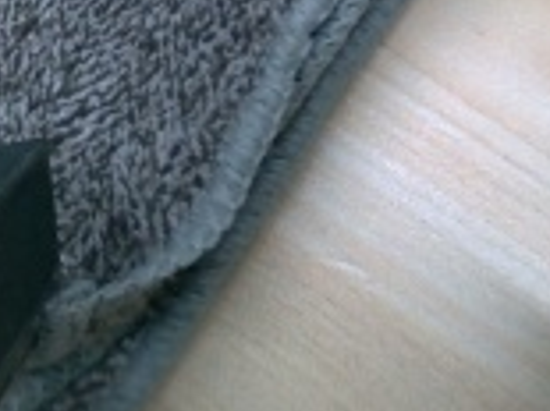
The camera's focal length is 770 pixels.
The distance from the camera to the point at 526,317 is 11.6 centimeters.
The distance of the point at 424,115 from the point at 374,157 is about 1.2 centimeters.
Measured from the camera, the point at 374,157 is 12.7 centimeters away.
The point at 5,100 has a depth from the camera of 9.7 centimeters.
Seen from the camera, the point at 424,115 lies at a depth of 13.0 centimeters.
The depth of the point at 55,267 is 8.9 centimeters.
The z-distance from the camera to the point at 30,136 is 9.5 centimeters.
